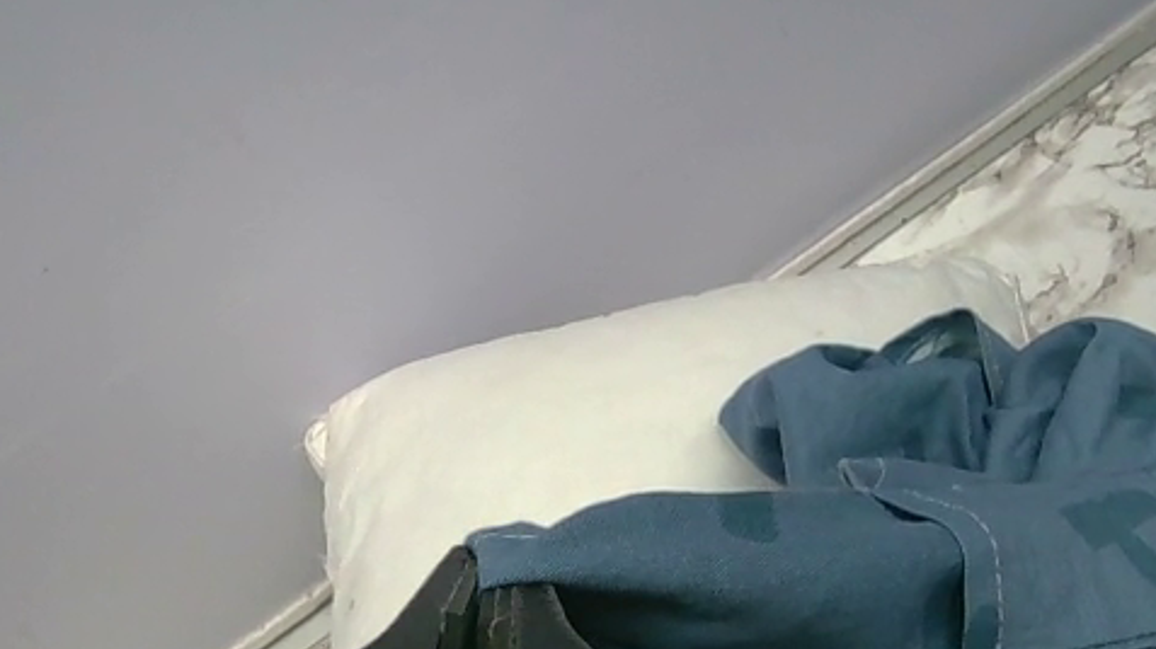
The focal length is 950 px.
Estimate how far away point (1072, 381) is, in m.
0.286
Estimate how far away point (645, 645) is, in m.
0.138
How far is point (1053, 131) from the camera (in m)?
0.666
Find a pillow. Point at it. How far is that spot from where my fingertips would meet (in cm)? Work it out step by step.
Where the fingertips would meet: at (488, 569), depth ≈ 14.9 cm
Pillow: at (544, 424), depth ≈ 40.0 cm
Ahead = object depth - fingertip depth = 40.0 - 14.9 = 25.1 cm
Right of the fingertips ≈ 1.1 cm
Down from the fingertips ≈ -2.9 cm
Total distance = √(ahead² + right² + down²) = √(25.1² + 1.1² + (-2.9)²) = 25.3 cm
